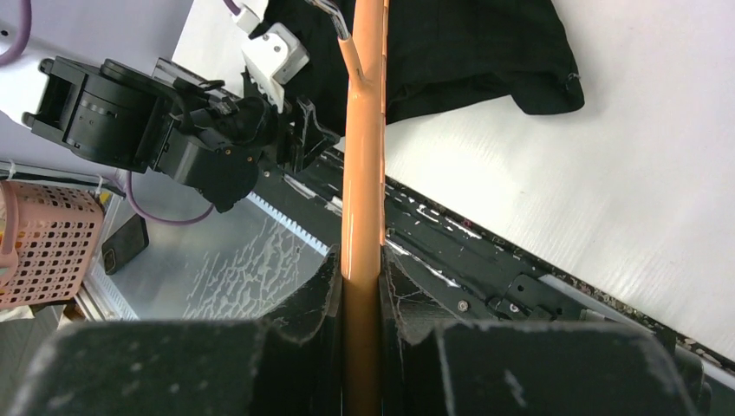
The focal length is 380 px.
what depth is the spot at pixel <436, 224> at
In cm, please.
44 cm.
which is deeper the spot at pixel <111, 209> or the spot at pixel <620, 140>
The spot at pixel <111, 209>.
The spot at pixel <287, 33> closer than 10 cm to the lens?
No.
Guess how far the spot at pixel <478, 206> is from the lens. In cm, please.
42 cm.
Which one is deeper in the image, the spot at pixel <498, 57> or the spot at pixel <445, 194>?
The spot at pixel <445, 194>.
The spot at pixel <620, 140> from the spot at pixel <498, 57>, distance in cm?
14 cm.
